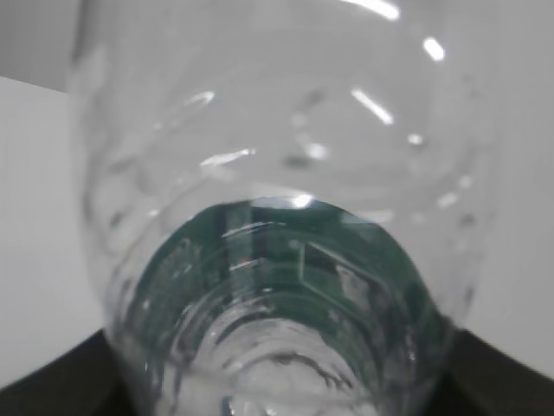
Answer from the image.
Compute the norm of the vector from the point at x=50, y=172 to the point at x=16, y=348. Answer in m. ~0.188 metres
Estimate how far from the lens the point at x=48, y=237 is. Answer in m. ~0.462 metres
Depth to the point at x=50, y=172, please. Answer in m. ~0.467 metres
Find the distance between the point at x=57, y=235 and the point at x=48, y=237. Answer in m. ~0.011 metres
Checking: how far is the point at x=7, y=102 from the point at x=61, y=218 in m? ~0.152 metres
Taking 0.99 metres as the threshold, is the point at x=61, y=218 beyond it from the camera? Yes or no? no
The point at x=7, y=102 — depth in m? ~0.487 metres
